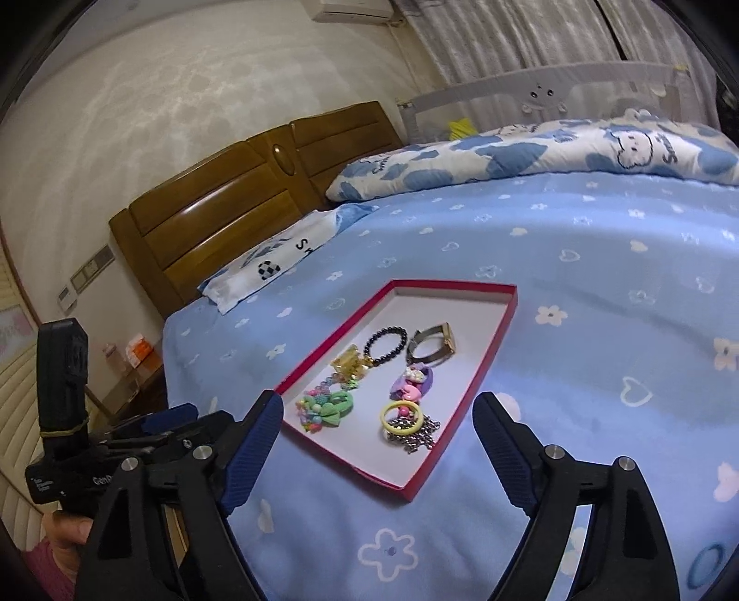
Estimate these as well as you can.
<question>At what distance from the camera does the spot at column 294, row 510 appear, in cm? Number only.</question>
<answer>21.1</answer>
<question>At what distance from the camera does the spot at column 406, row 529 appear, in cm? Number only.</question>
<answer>17.0</answer>
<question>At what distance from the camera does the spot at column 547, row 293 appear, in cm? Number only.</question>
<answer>33.3</answer>
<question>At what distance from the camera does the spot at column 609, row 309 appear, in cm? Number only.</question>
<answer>26.0</answer>
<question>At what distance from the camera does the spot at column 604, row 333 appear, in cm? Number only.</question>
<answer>24.0</answer>
